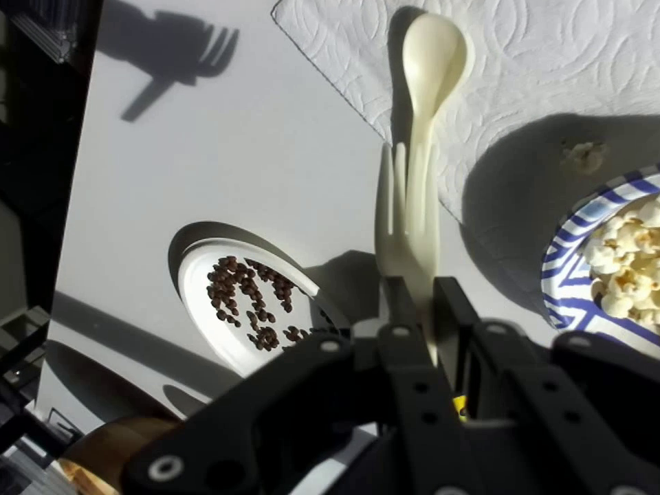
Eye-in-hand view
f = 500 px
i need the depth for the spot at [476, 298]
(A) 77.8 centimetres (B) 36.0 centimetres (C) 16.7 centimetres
(B)
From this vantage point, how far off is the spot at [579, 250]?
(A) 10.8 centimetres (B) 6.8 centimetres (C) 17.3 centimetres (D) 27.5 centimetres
(D)
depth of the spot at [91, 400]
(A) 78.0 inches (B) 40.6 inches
(B)
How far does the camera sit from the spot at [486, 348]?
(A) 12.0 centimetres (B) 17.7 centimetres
(A)
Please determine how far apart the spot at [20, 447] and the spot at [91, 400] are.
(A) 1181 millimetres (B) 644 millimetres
(B)
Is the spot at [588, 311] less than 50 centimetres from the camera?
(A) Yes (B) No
(A)
